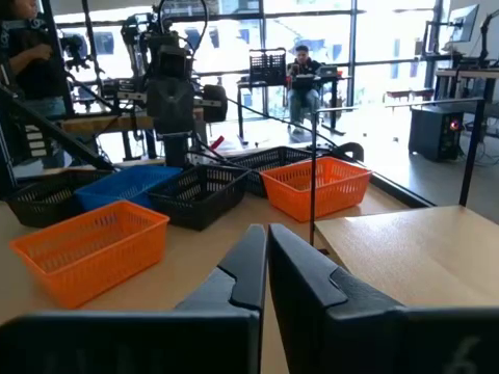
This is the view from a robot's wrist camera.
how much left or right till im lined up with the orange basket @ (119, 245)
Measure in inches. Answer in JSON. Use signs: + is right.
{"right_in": -5.8}
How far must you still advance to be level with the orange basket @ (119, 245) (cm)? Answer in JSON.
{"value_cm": 24.0}
